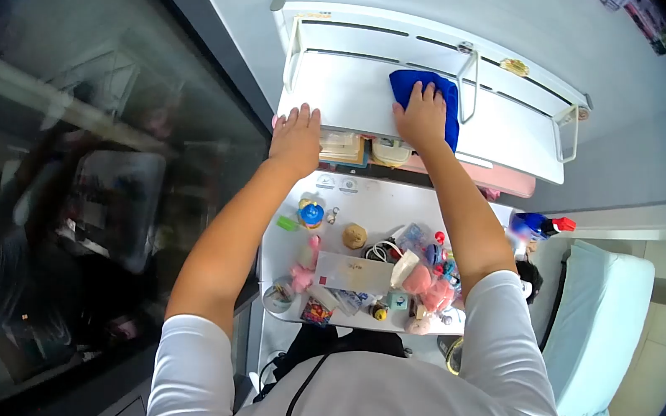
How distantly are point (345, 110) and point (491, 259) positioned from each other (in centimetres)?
41.4

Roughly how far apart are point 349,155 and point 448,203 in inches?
13.27

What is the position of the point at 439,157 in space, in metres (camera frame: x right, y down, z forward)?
(0.173, -0.082, 0.386)

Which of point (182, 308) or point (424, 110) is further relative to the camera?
point (424, 110)

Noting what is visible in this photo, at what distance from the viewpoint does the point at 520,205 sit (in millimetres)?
782

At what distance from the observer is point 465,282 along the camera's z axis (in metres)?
0.338

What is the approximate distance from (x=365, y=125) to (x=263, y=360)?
143.4cm

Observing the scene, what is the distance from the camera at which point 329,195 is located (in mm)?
735

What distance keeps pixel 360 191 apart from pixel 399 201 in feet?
0.394

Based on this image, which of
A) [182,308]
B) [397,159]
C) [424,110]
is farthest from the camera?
[397,159]

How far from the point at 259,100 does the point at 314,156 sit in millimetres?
587

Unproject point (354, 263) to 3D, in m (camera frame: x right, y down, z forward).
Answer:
(0.053, 0.140, 0.632)

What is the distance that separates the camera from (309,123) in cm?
48.5

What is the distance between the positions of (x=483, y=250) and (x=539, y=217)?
19.89 inches

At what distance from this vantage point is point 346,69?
0.535 m

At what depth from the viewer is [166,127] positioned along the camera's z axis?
89.9 centimetres

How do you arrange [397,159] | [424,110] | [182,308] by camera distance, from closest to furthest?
1. [182,308]
2. [424,110]
3. [397,159]

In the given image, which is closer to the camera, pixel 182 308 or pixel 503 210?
pixel 182 308

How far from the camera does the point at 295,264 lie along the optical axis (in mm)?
666

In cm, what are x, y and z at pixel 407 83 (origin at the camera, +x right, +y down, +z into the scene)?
(16.5, -27.3, 49.8)

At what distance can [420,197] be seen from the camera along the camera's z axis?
728 millimetres

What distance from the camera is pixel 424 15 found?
392 millimetres
